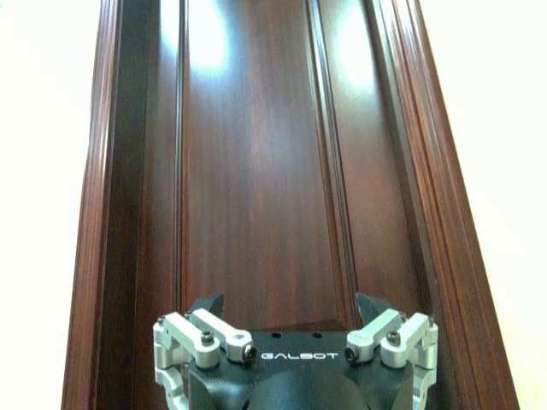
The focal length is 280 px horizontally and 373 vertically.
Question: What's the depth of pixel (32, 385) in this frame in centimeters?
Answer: 33.1 centimetres

